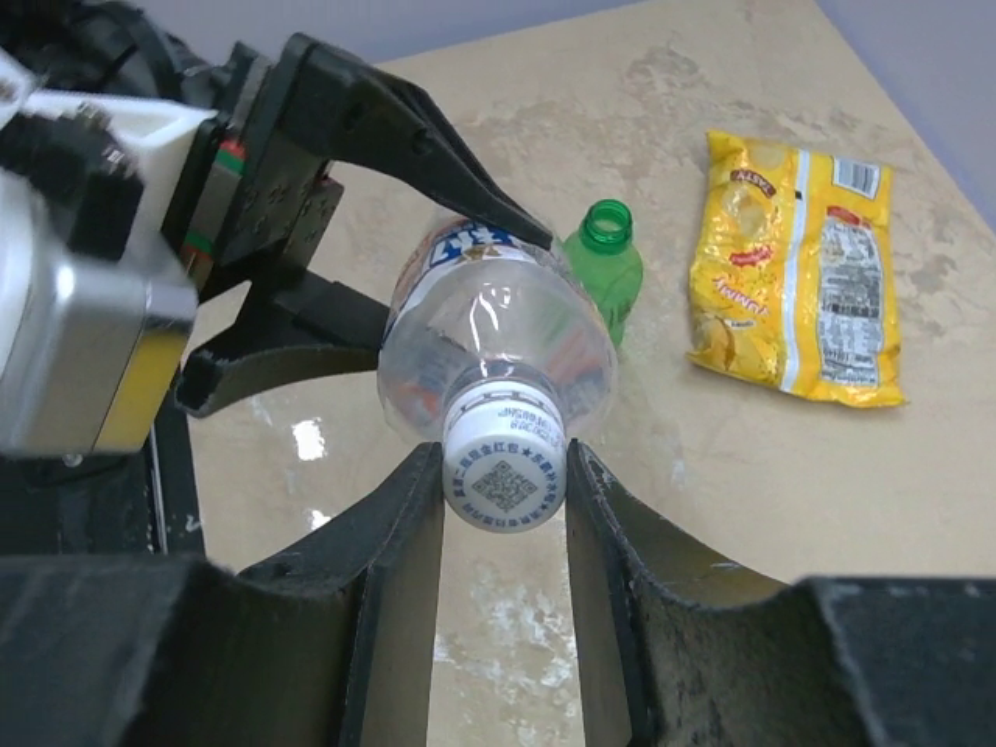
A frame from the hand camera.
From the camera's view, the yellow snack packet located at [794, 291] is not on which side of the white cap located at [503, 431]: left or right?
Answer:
left
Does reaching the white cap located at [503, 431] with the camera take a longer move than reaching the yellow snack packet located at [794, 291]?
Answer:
no
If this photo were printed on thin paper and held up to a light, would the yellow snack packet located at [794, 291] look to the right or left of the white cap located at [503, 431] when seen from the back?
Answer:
left
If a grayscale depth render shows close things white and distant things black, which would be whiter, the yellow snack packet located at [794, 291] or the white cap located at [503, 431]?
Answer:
the white cap
